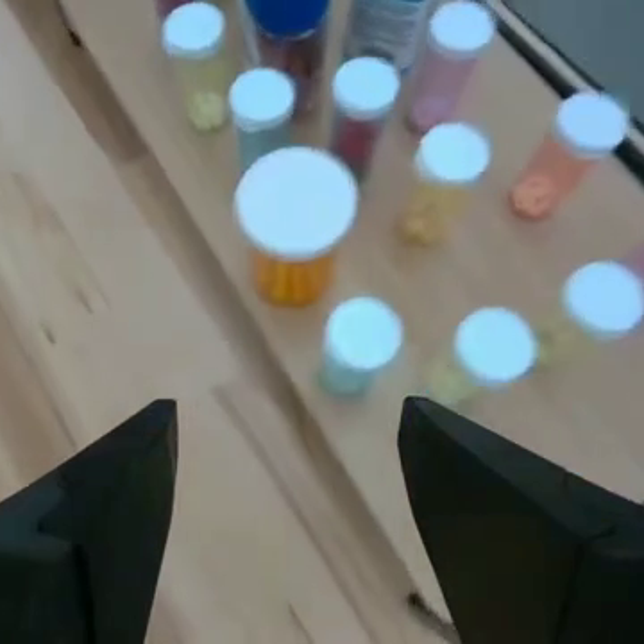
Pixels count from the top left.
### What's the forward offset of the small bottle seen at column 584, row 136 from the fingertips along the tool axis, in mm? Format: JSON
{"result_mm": 139}

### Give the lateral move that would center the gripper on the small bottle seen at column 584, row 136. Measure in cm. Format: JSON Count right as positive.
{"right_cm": 12.4}

